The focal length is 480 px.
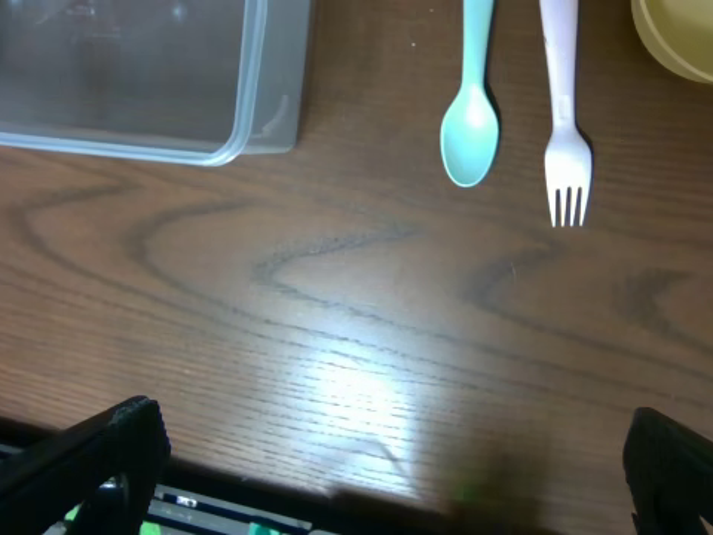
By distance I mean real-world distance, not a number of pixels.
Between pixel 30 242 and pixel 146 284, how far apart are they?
0.315 ft

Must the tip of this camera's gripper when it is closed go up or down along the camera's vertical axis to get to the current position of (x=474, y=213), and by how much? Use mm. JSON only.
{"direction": "up", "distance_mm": 68}

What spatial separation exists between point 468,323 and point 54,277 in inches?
11.86

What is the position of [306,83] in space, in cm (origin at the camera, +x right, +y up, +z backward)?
(-3.0, 11.4, -30.0)

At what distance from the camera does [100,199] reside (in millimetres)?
347

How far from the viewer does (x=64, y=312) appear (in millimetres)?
370

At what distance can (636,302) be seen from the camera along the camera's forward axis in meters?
0.28

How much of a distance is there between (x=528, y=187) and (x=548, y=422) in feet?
0.49

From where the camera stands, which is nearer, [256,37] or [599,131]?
[256,37]

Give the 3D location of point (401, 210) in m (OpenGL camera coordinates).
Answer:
(0.029, 0.036, -0.300)

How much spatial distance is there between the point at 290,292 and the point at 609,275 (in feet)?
0.66

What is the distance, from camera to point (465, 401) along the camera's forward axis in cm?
31.3

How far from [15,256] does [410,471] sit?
328 mm

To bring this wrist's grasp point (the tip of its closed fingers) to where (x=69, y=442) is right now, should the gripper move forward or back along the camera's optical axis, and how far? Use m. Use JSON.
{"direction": "back", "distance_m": 0.018}

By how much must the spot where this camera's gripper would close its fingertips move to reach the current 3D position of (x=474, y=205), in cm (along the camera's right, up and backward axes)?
(6.6, 7.2, -19.5)

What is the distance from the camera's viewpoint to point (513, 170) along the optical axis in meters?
0.28

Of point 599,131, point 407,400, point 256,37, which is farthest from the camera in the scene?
point 407,400

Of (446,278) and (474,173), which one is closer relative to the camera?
(474,173)

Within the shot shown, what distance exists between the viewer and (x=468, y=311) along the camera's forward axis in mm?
302

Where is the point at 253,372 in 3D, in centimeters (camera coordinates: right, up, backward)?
(-7.2, -7.3, -34.4)

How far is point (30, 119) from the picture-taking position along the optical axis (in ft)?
1.14

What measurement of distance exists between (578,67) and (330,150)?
152mm

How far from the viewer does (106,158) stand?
0.34 meters

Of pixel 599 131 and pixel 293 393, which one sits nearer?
pixel 599 131

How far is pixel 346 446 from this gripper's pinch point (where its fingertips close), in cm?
26.0

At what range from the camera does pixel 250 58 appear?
212 millimetres

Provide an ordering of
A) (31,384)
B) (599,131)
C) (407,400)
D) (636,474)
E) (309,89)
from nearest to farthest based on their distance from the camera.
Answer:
(636,474), (599,131), (309,89), (407,400), (31,384)
